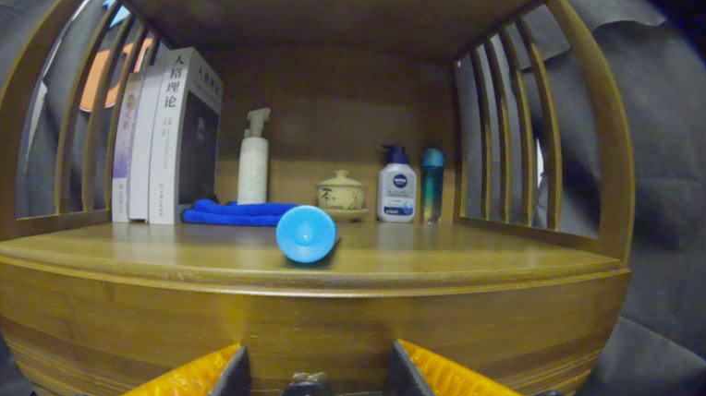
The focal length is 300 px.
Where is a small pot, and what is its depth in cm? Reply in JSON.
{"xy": [340, 192], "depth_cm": 40.6}
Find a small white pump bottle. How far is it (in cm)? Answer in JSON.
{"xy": [254, 148], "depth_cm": 42.4}
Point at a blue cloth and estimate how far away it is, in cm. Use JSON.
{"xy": [209, 212], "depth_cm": 34.2}
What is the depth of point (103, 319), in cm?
13.3
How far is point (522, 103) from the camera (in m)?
0.276
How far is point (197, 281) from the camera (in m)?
0.135
